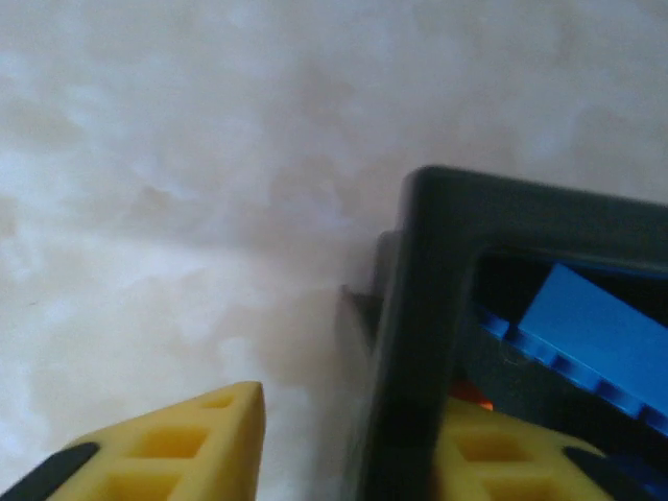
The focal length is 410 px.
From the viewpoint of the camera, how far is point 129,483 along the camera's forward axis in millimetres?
59

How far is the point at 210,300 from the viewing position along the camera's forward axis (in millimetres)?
131

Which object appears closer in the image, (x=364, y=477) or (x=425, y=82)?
(x=364, y=477)

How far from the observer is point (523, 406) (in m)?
0.136

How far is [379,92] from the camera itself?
127 millimetres

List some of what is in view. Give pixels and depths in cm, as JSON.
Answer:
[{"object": "black container", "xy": [439, 272], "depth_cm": 5.6}]

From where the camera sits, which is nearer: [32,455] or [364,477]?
[364,477]

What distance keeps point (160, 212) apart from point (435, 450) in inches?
4.15

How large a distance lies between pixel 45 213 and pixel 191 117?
55mm

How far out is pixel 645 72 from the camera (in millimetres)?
129

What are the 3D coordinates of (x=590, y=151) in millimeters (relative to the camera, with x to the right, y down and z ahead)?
(84, -33, 130)

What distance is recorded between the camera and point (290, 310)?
13.2 centimetres

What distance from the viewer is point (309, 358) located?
0.134 metres

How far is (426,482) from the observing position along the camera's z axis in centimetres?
6.0

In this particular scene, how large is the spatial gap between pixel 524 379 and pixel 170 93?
146mm

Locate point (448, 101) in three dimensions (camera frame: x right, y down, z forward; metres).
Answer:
(0.038, -0.048, 0.128)
